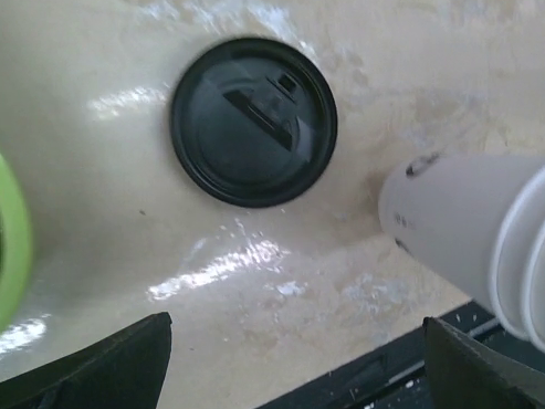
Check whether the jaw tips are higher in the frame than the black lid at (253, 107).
no

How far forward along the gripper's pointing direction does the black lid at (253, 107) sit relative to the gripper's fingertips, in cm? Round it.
15

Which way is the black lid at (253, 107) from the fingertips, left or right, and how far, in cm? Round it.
left by 3

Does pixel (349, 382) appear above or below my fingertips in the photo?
below

